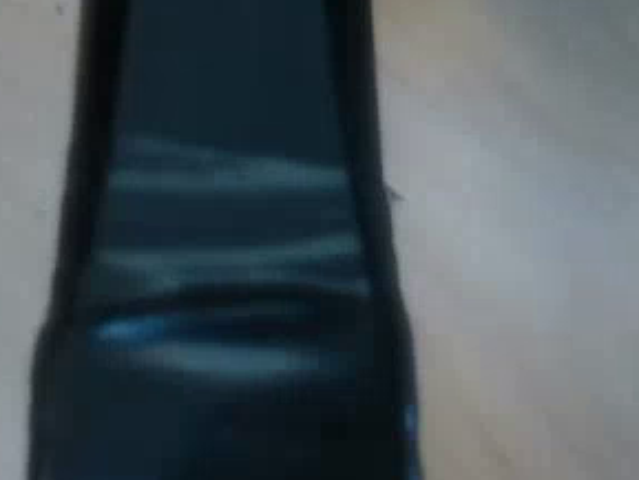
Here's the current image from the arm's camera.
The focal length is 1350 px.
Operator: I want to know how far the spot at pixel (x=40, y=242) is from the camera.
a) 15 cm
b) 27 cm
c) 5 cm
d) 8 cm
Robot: b
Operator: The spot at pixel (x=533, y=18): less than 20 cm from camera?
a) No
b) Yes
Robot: a
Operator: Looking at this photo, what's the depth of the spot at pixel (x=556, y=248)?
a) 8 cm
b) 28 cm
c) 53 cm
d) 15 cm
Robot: b
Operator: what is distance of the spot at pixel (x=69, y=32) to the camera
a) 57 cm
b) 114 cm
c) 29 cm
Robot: c
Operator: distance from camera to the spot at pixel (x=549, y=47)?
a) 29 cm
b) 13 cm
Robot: a
